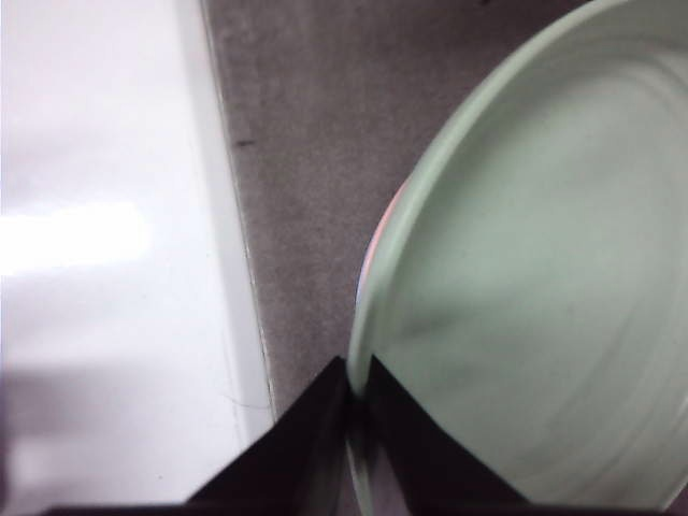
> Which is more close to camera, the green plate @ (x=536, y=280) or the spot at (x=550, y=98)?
The nearer one is the spot at (x=550, y=98).
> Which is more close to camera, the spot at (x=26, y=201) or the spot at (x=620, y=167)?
The nearer one is the spot at (x=620, y=167).
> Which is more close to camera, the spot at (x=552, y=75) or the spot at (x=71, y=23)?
The nearer one is the spot at (x=552, y=75).
